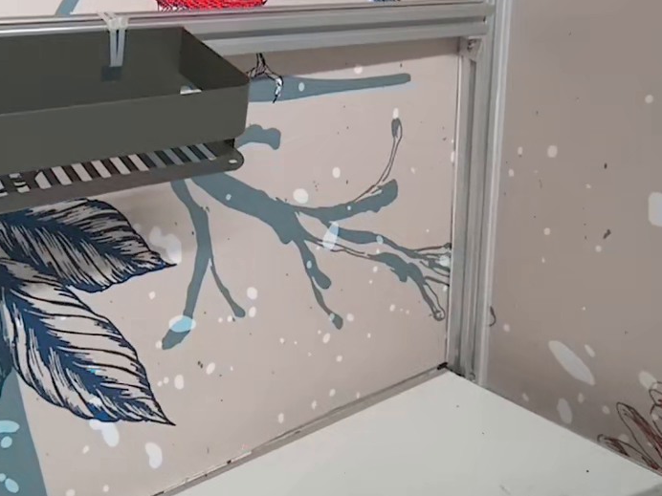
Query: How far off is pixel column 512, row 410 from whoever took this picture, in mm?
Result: 784 mm
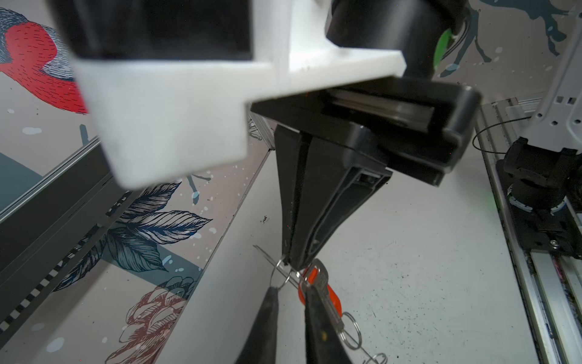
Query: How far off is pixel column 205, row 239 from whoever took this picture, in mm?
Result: 701 mm
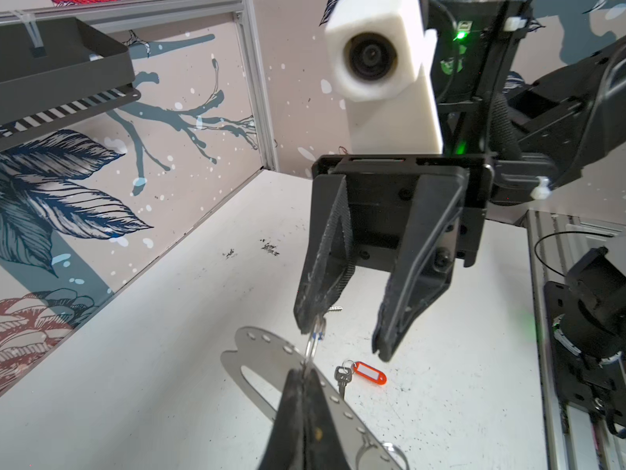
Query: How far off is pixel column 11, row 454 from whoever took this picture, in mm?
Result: 345 mm
